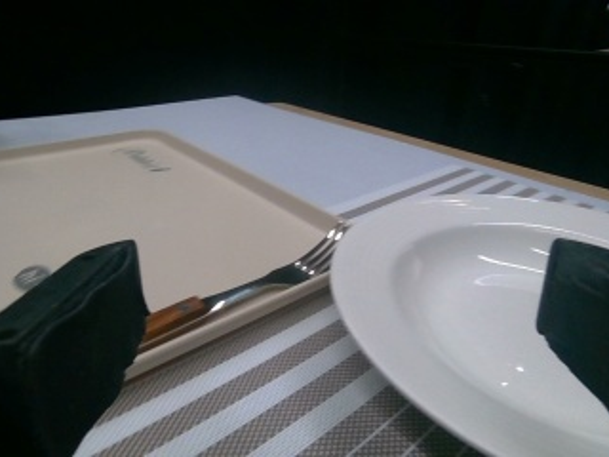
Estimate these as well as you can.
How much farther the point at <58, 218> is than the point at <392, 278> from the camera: 0.104 metres.
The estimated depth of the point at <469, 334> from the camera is 0.203 metres.
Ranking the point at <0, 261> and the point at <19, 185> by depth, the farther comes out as the point at <19, 185>.
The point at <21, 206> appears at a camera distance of 0.325 metres.
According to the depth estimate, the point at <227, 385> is 0.180 metres from the camera.
